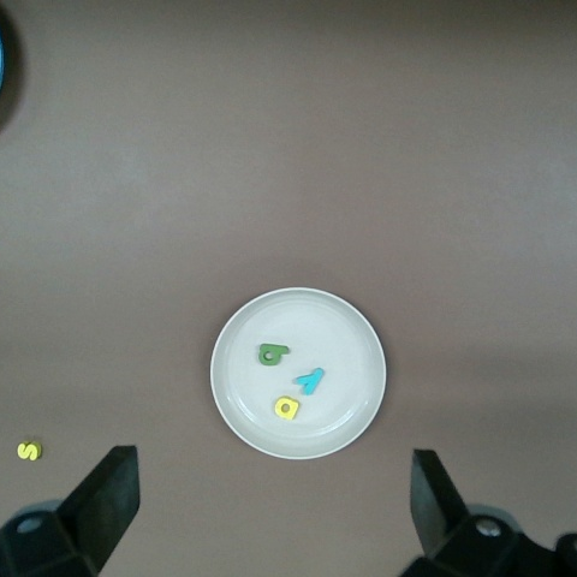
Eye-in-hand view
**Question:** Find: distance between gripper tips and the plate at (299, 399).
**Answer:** 39.0 cm, roughly.

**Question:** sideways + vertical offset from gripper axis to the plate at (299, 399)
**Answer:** Go 0.3 cm to the right and 11.3 cm down.

